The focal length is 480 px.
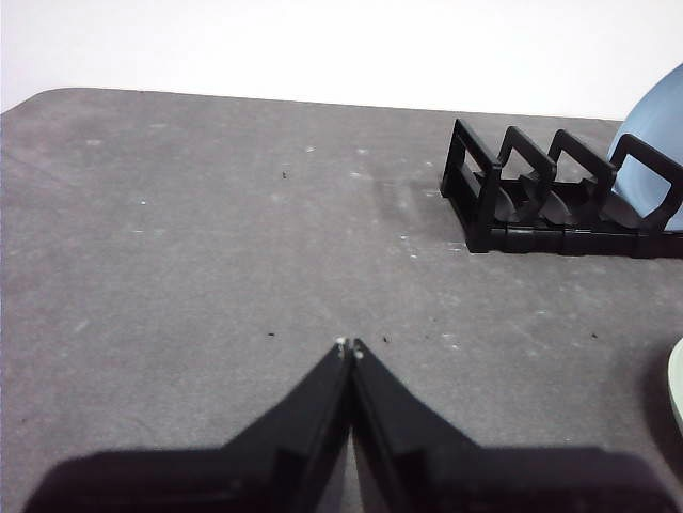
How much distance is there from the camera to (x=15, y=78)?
0.671m

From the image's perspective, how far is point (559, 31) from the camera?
28.30 inches

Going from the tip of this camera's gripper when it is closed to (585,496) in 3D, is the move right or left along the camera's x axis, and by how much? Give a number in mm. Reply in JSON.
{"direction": "right", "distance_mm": 25}

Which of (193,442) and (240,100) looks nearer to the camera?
(193,442)

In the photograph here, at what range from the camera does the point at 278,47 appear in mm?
688

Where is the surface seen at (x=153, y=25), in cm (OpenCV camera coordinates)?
(-26.5, -31.3, 65.8)

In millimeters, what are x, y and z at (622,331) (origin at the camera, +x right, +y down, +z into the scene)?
(190, 52, 339)

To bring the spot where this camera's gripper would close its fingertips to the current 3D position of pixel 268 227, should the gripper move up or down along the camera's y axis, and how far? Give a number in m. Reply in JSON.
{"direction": "up", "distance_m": 0.053}

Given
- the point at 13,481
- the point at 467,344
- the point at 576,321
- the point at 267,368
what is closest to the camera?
the point at 13,481

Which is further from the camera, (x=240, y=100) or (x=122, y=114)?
(x=240, y=100)

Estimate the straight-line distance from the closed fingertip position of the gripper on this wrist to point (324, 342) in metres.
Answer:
0.174

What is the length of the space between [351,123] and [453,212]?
0.251 m

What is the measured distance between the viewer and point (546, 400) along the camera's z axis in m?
0.281

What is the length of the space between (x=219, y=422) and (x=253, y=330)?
6.9cm

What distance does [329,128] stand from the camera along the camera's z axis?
630mm

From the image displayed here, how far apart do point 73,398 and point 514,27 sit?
72.2 cm

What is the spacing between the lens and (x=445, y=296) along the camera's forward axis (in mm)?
355

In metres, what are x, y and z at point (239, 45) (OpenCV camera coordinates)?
(-0.154, -0.296, 0.682)

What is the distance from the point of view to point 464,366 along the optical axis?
298 mm

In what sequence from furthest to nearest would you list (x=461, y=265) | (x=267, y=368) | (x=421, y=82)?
1. (x=421, y=82)
2. (x=461, y=265)
3. (x=267, y=368)

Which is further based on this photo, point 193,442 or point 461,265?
point 461,265

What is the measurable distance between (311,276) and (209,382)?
0.116m

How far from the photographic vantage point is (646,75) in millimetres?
769

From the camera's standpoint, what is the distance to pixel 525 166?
23.03 inches

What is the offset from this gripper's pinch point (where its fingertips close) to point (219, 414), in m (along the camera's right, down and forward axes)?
(-0.067, 0.055, 0.120)

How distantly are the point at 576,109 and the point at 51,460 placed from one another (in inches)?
32.61

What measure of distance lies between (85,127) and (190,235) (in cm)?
27.2
